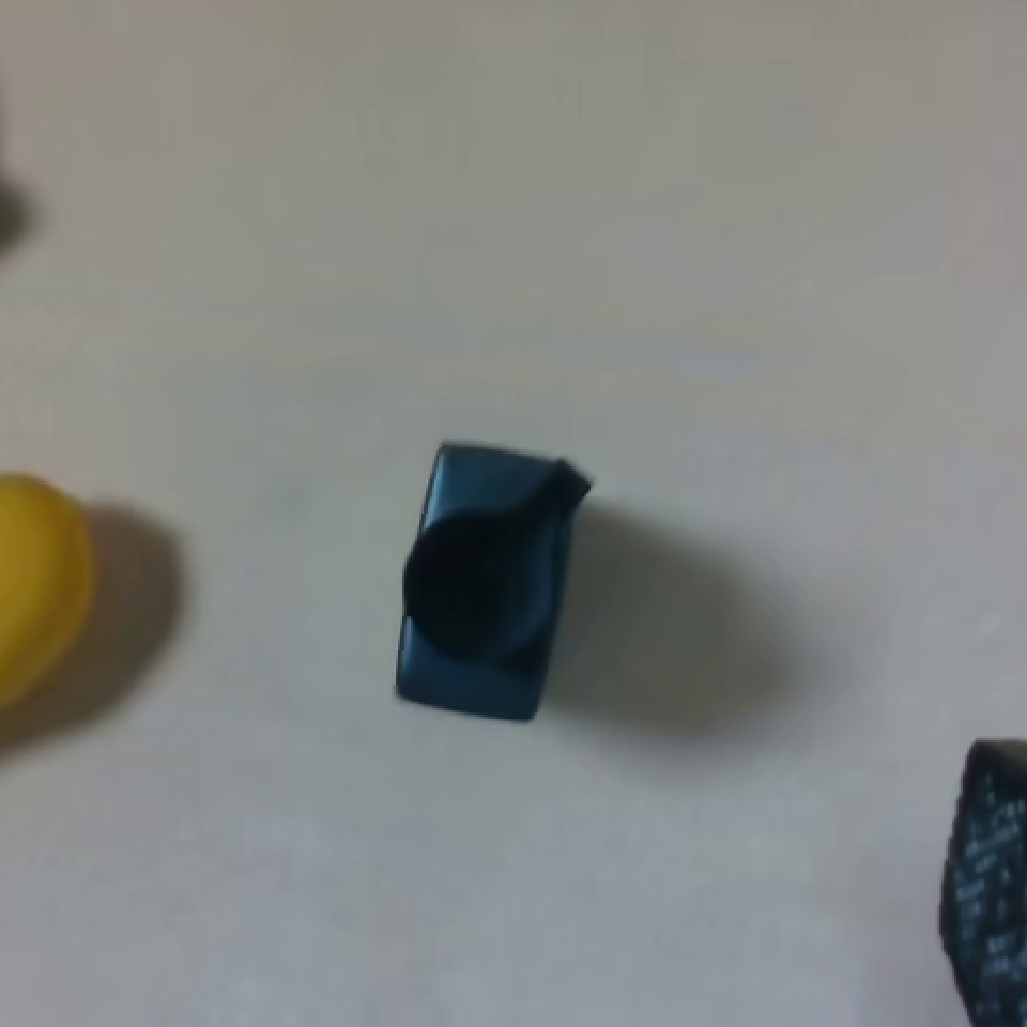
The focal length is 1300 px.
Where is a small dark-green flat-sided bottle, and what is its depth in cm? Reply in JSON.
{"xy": [486, 580], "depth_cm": 26.7}
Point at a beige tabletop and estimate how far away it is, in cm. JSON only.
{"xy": [788, 257], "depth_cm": 40.3}
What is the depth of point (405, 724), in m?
0.399
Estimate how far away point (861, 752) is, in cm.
38.9
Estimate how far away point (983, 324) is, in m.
0.397
